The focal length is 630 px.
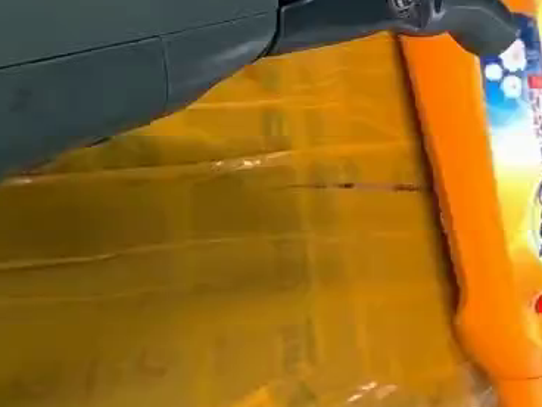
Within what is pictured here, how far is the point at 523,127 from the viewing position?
32.4cm

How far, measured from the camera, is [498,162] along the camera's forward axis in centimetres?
31.9

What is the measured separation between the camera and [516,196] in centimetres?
32.1

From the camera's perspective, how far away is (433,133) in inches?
13.36

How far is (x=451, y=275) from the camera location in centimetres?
37.1

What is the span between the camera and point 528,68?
326 millimetres

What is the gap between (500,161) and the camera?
319mm

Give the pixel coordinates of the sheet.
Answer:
[212,301]

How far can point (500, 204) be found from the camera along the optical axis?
0.319 meters
